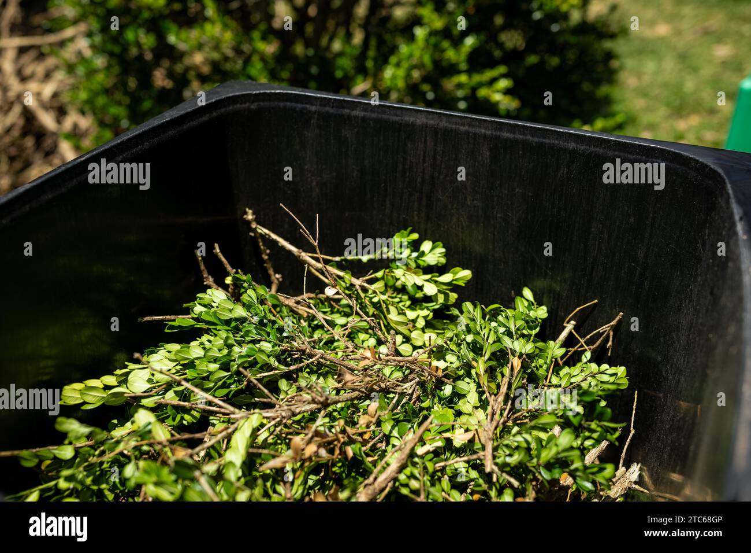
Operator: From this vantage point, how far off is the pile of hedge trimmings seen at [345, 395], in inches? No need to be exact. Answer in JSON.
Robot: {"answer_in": 23}
